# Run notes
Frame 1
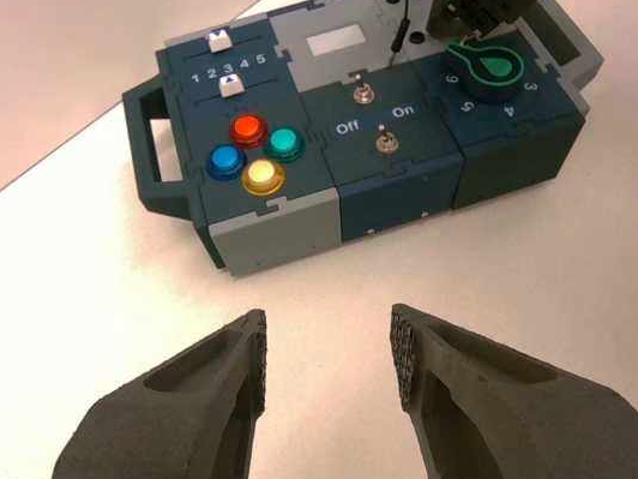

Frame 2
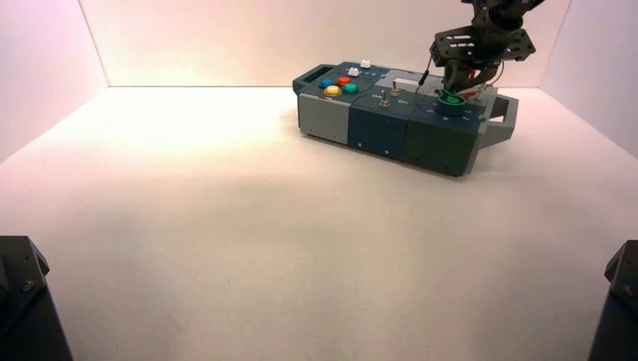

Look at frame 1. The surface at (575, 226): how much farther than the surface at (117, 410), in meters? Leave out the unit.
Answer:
0.377
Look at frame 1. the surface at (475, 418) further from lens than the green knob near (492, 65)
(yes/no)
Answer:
No
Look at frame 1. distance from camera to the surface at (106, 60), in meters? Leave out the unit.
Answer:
0.510
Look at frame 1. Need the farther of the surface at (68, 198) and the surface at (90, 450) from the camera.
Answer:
surface at (68, 198)
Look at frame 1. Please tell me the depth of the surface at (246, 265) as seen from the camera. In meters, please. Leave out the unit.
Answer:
0.432
